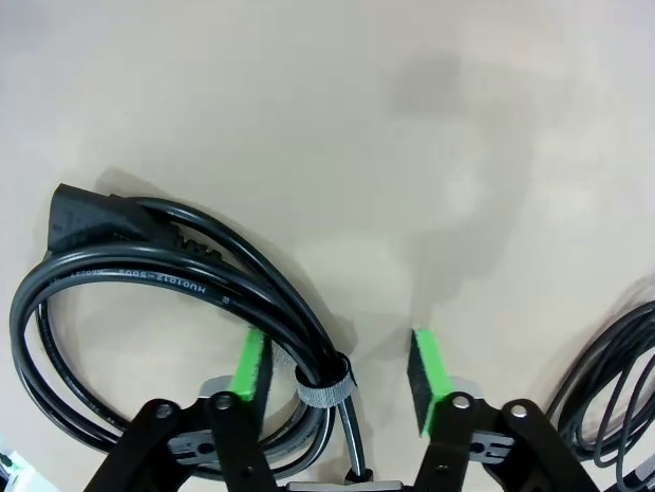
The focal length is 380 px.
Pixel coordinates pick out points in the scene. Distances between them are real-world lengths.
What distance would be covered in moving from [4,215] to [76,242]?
6.1 cm

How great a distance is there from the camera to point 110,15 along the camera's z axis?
0.325 ft

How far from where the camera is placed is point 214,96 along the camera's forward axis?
0.114 metres

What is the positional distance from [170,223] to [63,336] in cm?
8.6

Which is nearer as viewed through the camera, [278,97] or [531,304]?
[278,97]

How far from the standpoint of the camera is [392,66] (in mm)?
114

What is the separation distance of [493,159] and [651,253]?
0.384 feet

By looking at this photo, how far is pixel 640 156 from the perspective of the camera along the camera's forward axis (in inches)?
5.08

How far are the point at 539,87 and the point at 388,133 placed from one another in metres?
0.062

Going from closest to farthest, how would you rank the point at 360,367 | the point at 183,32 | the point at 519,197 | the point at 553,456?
the point at 553,456 < the point at 183,32 < the point at 519,197 < the point at 360,367

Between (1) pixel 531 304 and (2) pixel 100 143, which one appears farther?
(1) pixel 531 304

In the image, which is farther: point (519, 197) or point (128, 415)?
point (128, 415)

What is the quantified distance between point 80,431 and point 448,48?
0.759 feet

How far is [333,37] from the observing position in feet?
0.360

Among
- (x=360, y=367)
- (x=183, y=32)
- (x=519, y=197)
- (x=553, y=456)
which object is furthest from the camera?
(x=360, y=367)

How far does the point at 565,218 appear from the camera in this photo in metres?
0.138

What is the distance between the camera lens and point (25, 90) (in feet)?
0.342

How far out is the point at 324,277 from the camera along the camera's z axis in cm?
14.1

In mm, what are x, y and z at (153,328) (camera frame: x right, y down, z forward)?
(-72, 34, 145)

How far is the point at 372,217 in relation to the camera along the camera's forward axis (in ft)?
0.437

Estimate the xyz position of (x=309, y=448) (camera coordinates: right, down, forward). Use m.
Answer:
(-0.009, 0.101, 0.174)

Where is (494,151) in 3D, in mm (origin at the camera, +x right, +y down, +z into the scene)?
(60, -34, 126)

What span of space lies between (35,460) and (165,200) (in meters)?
0.234
